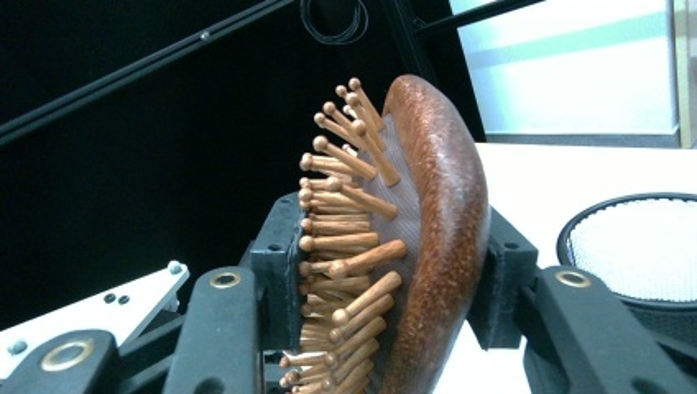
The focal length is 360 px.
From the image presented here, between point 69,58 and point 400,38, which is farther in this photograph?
point 400,38

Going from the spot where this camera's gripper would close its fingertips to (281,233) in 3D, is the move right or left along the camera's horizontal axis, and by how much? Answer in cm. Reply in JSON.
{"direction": "left", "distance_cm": 2.4}

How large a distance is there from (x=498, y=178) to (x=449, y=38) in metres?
1.04

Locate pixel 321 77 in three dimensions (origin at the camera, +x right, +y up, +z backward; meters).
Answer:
(-0.102, 0.462, -1.391)

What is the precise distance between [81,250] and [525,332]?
1327 mm

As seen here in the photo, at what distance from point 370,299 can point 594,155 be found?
459mm

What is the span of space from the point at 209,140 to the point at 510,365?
1153 millimetres

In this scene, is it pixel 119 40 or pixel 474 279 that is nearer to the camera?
pixel 474 279

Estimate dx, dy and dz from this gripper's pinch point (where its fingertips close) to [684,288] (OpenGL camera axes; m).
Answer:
(0.234, -0.060, -0.144)

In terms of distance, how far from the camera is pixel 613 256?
297 millimetres

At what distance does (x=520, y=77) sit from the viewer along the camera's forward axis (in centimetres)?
145.9

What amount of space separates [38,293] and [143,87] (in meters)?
0.69

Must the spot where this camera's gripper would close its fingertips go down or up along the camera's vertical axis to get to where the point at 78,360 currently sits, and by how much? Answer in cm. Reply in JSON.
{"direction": "down", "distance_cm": 1.8}

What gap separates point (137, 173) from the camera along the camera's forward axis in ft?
3.64

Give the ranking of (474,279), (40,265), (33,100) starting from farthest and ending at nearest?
(40,265), (33,100), (474,279)

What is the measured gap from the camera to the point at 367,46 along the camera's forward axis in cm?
143.1

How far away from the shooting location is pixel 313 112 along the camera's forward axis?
4.585 feet

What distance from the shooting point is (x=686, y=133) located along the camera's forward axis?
1.18 metres

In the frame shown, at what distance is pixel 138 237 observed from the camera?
1.15 metres

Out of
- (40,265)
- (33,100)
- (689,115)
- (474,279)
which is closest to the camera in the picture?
(474,279)

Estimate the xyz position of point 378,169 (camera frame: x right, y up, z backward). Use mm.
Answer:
(8, 7, -92)

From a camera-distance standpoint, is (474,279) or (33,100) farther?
(33,100)

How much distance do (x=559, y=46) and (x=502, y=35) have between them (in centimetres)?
22.2

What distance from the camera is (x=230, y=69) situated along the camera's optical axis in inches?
47.19

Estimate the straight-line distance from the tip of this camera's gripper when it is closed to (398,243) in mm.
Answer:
32

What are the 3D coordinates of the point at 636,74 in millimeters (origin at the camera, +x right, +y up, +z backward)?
(953, 402, -1167)

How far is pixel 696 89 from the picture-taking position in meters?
1.12
